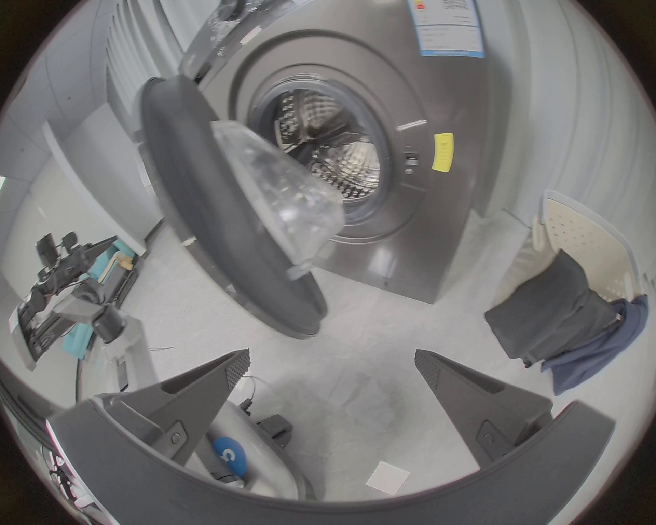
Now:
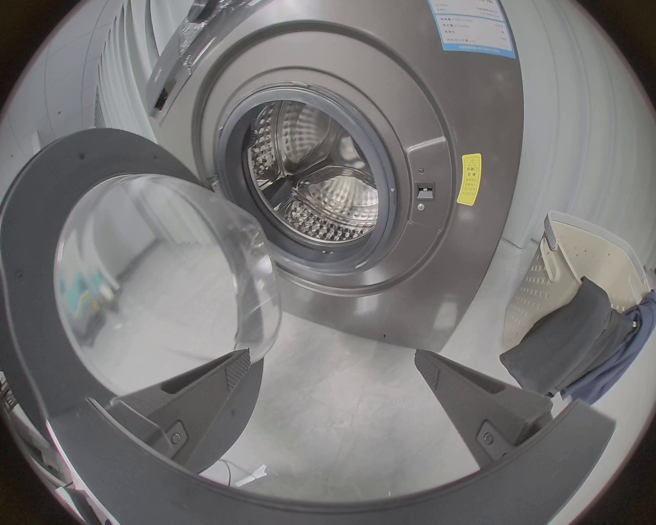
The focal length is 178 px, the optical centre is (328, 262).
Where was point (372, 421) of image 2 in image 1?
[369, 356]
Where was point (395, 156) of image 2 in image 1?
[389, 133]
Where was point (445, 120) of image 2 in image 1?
[424, 108]
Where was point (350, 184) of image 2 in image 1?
[367, 149]
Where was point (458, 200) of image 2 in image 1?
[433, 167]
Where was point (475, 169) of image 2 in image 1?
[447, 144]
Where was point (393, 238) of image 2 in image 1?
[388, 194]
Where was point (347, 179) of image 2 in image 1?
[364, 145]
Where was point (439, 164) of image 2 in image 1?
[422, 140]
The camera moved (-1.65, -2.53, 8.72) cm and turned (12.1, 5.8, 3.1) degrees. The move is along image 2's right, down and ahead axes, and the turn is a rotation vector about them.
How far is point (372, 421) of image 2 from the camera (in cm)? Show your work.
In image 1: (369, 356)
Lens distortion: too large to triangulate
Depth by eye ≈ 34.9 cm
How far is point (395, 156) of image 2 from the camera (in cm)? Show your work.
In image 1: (389, 133)
Lens distortion: too large to triangulate
Depth by eye ≈ 15.9 cm
